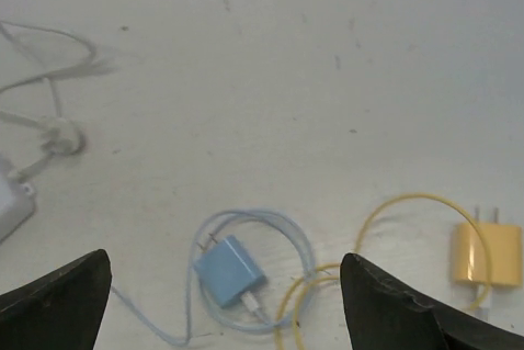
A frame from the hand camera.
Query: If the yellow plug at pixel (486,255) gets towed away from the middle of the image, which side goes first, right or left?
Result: right
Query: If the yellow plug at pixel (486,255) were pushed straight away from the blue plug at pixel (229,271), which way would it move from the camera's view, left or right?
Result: right
